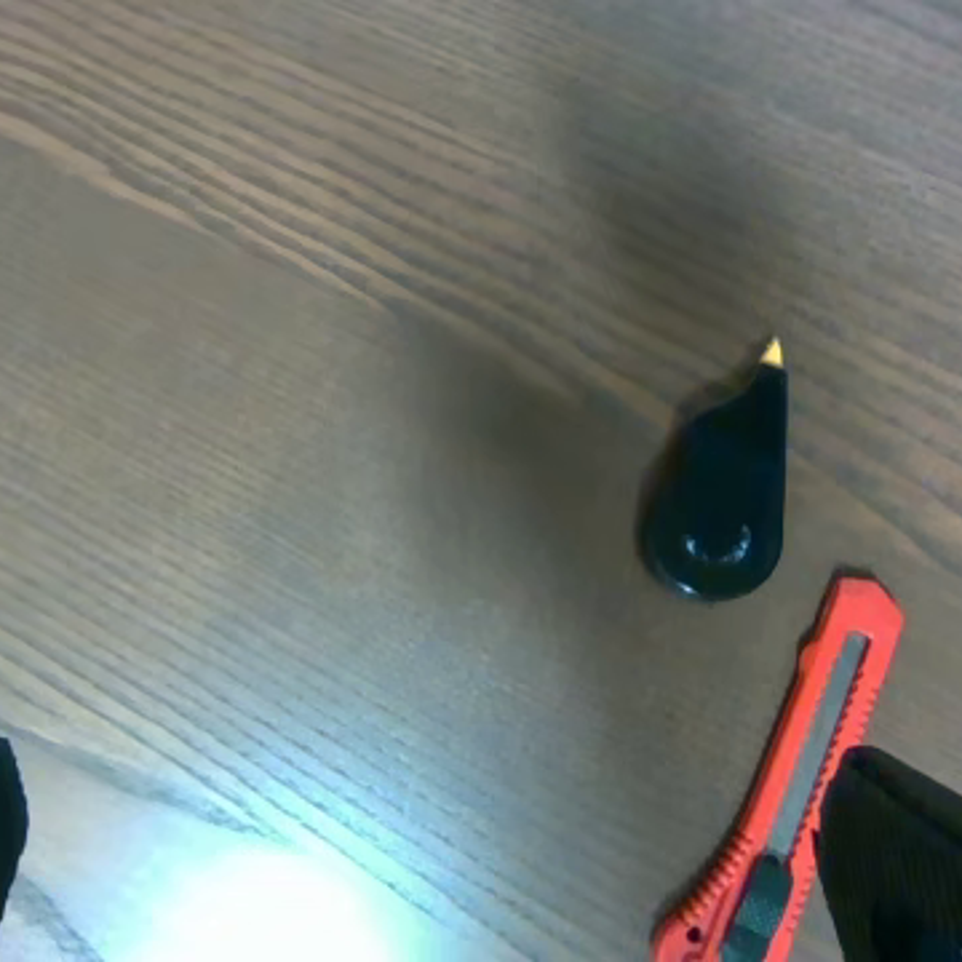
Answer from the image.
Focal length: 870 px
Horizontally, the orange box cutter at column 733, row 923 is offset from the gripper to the right.
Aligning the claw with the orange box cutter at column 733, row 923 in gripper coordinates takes 10.2 cm to the right and 17.3 cm down.
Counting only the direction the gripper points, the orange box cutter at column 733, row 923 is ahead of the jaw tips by 11.4 cm.
